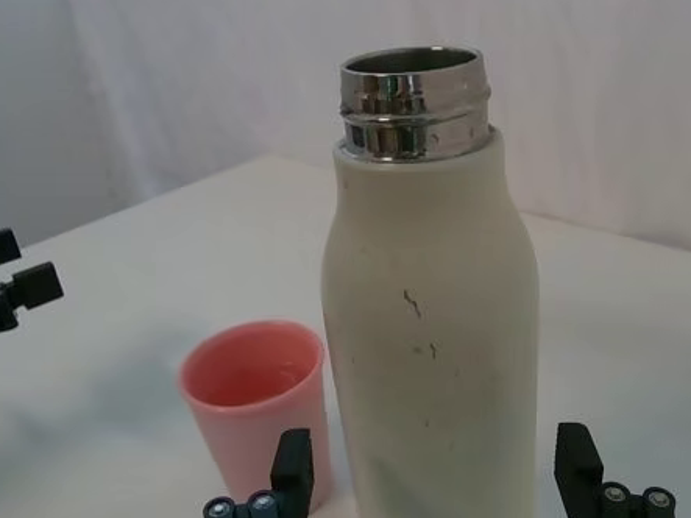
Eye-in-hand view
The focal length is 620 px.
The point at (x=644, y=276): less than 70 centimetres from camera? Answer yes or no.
yes
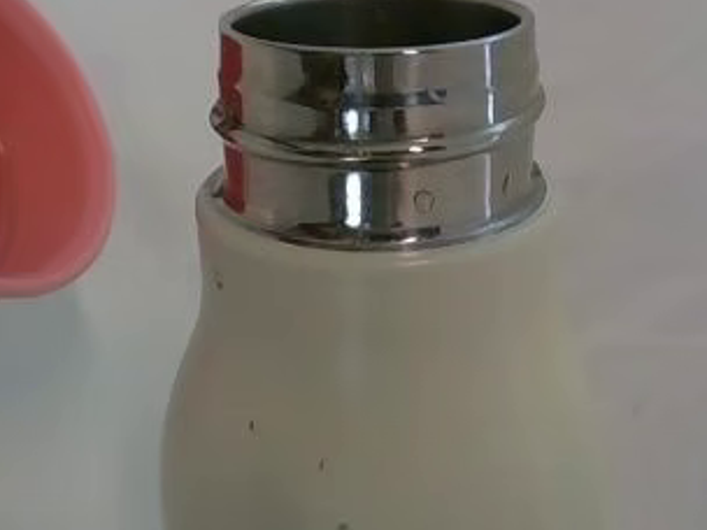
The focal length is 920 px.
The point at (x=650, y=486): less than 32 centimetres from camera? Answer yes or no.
no
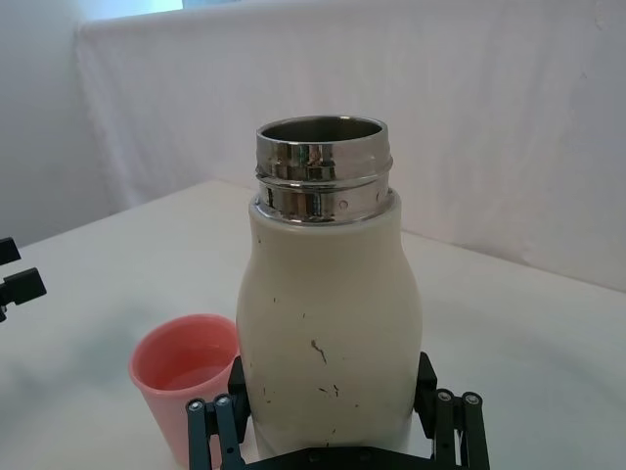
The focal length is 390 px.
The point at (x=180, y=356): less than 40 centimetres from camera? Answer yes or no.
yes
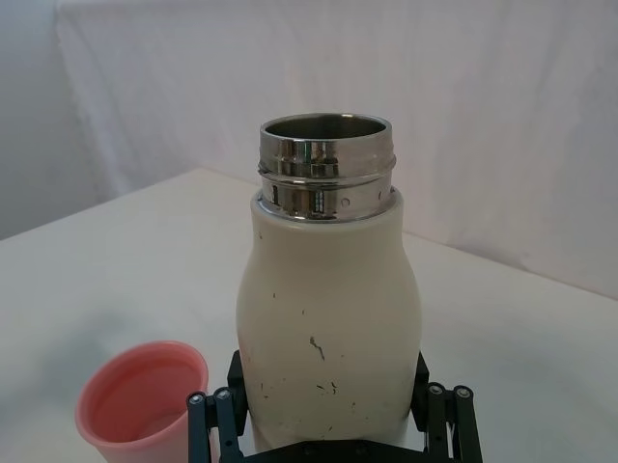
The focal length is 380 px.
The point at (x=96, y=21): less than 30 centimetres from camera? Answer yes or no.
no
